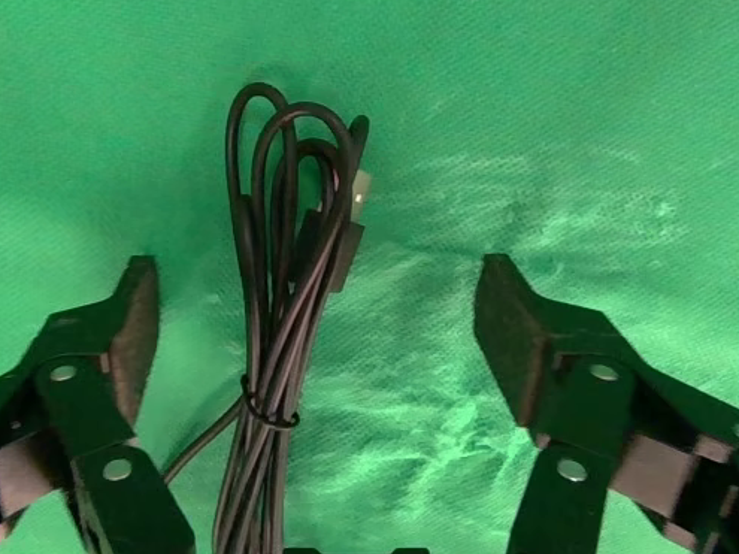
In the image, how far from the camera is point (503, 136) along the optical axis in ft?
0.506

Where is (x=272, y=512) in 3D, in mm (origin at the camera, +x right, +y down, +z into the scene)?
(-25, 60, 165)

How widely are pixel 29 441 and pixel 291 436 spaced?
7.3 centimetres

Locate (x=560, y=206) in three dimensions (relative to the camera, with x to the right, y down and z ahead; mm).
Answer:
(45, -17, 162)

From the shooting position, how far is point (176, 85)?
14.0 centimetres

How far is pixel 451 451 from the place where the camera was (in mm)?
180

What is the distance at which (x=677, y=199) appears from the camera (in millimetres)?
165

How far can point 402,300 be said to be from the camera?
16.5 centimetres

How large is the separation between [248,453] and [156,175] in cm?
7.2

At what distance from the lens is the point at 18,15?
130 millimetres

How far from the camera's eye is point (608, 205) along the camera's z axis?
163 mm

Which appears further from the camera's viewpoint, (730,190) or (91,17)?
(730,190)

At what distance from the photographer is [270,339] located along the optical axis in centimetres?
15.5

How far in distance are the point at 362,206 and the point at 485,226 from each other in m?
0.030

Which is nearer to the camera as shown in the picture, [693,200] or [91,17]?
[91,17]

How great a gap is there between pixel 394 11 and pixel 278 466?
0.111 metres

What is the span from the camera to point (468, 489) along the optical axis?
0.186 metres

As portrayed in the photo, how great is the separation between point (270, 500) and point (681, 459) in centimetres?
9.6

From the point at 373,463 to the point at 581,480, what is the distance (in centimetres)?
9.4

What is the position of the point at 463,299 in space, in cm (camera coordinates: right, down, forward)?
(2.3, 0.5, 16.7)

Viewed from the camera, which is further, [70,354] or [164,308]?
[164,308]
